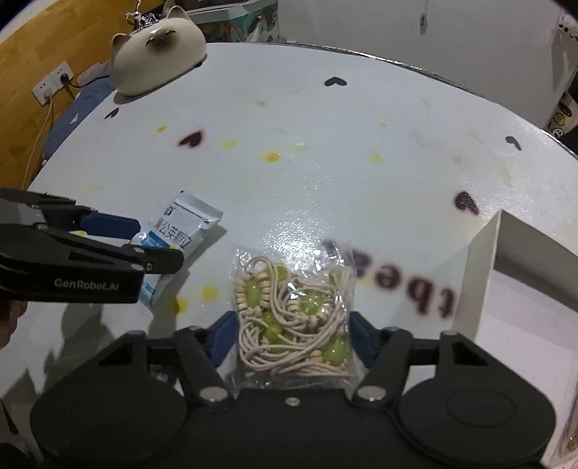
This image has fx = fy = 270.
Q: In terms of depth, which comes first from the camera: point x=297, y=288 or point x=496, y=141?
A: Point x=297, y=288.
Q: Calculate the distance from point x=496, y=141 to point x=84, y=154. I need it in centimetres.
A: Roughly 58 centimetres.
Q: Which one's further back, point x=84, y=154 or point x=264, y=416?
A: Point x=84, y=154.
Q: By how much does the camera's distance to point x=139, y=208 exceed its distance to point x=415, y=460? I need it in centimetres.
A: Roughly 20 centimetres.
Q: What is the depth value of point x=338, y=209? I need it in centimetres.
A: Roughly 22 centimetres.
Q: So how far is point x=264, y=416 from point x=338, y=209? I need it in centimetres.
A: Roughly 19 centimetres.
Q: Estimate the real-world distance between point x=139, y=208 and point x=297, y=288. I need it in centimetres.
A: Roughly 19 centimetres.
